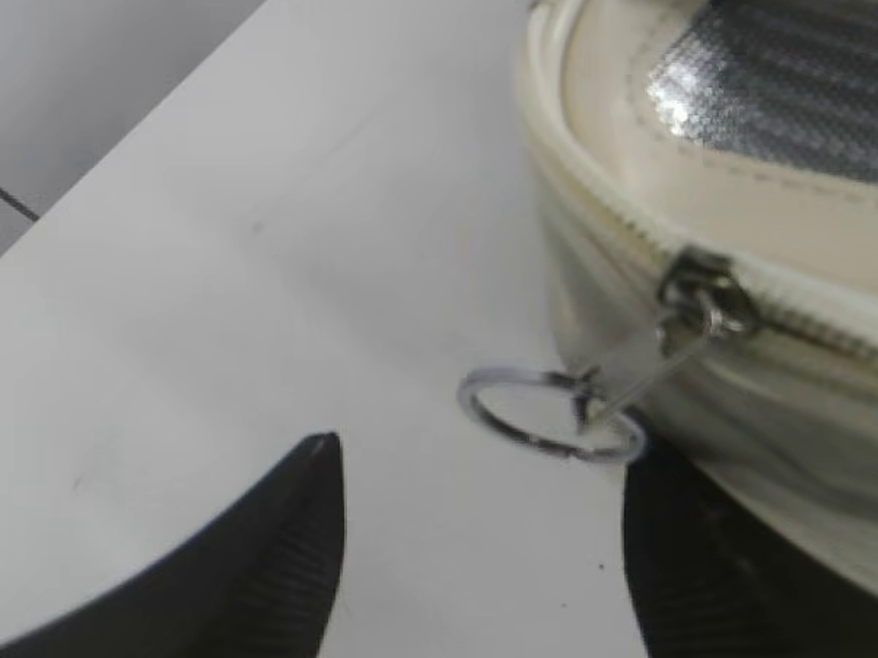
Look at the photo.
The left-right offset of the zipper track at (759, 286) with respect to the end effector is 3.1 centimetres to the right.
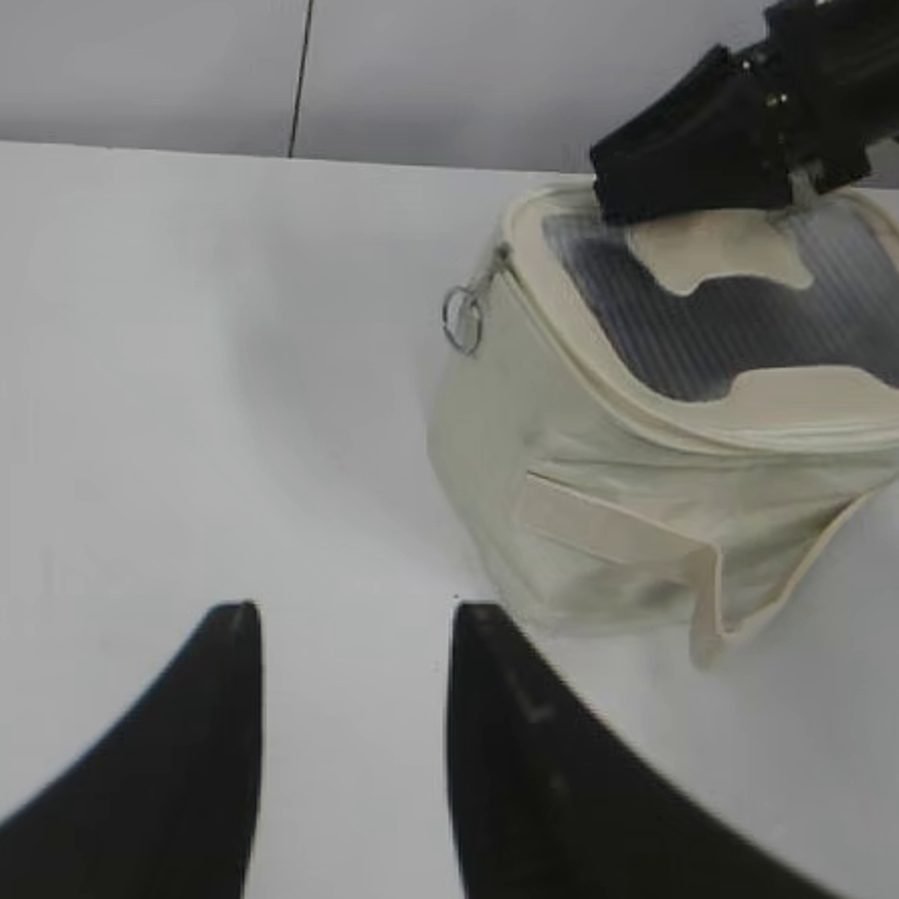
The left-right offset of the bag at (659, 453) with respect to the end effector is 11.4 centimetres to the right.
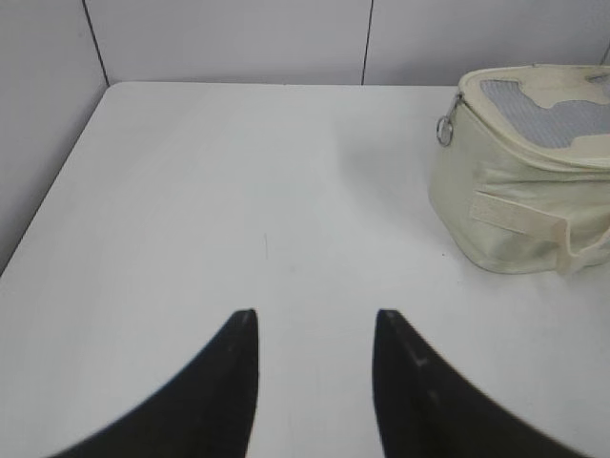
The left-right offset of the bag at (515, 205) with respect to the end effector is 17.8 centimetres to the right.
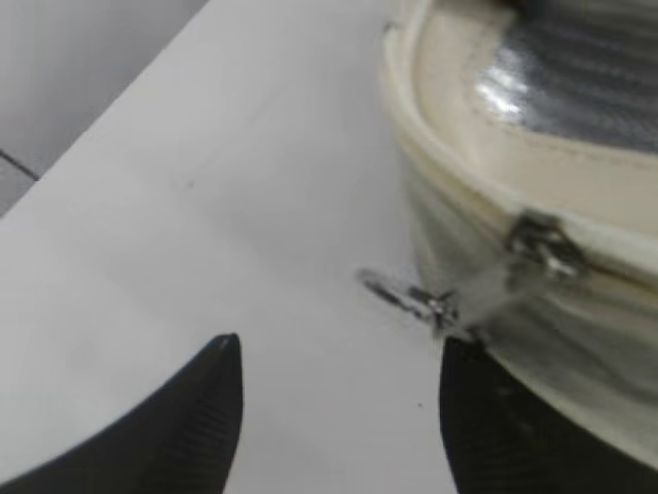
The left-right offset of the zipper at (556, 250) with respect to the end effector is 3.4 centimetres to the right.
